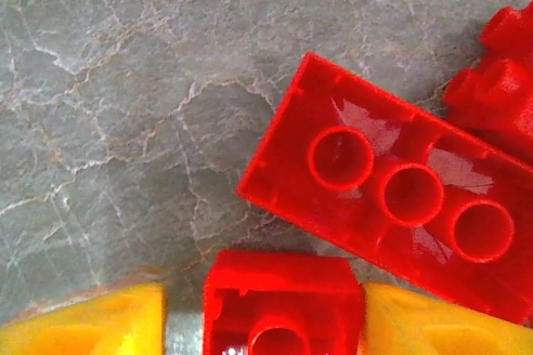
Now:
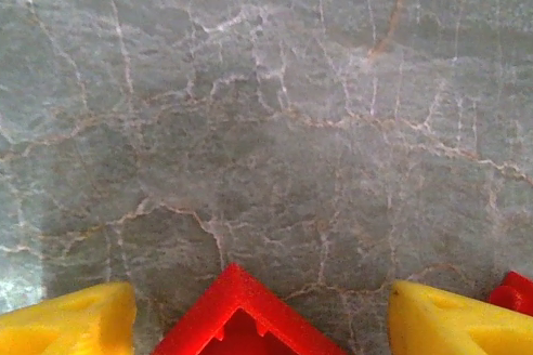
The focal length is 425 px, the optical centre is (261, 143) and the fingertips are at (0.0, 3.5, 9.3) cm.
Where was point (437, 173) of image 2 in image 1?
out of view
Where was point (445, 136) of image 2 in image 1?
out of view
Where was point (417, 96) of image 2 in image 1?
out of view
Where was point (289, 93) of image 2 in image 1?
out of view
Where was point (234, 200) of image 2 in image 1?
[268, 58]
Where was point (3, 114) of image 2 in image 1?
[60, 53]
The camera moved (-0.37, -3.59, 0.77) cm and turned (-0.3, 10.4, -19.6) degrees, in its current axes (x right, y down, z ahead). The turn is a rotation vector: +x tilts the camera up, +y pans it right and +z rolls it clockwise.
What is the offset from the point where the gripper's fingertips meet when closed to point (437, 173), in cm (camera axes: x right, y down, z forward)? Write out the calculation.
Match in image 1: out of view, so can't triangulate
Depth by eye ≈ 10.1 cm
Right of the camera = (x - centre x) × depth / focal length = (437 - 261) × 10.1 / 425 = 4.2 cm
Down from the camera = (y - centre y) × depth / focal length = (173 - 143) × 10.1 / 425 = 0.7 cm
Offset = (right, down, depth) - fingertips = (4.2, 0.7, 10.1) - (0.0, 3.5, 9.3) = (4.2, -2.8, 0.8) cm
Would the fingertips close on that exact spot? no
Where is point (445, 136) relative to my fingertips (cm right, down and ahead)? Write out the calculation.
Match in image 1: out of view, so can't triangulate
Depth by eye ≈ 10.1 cm
Right of the camera = (x - centre x) × depth / focal length = (445 - 261) × 10.1 / 425 = 4.4 cm
Down from the camera = (y - centre y) × depth / focal length = (136 - 143) × 10.1 / 425 = -0.2 cm
Offset = (right, down, depth) - fingertips = (4.4, -0.2, 10.1) - (0.0, 3.5, 9.3) = (4.4, -3.7, 0.8) cm
Would the fingertips close on that exact spot? no
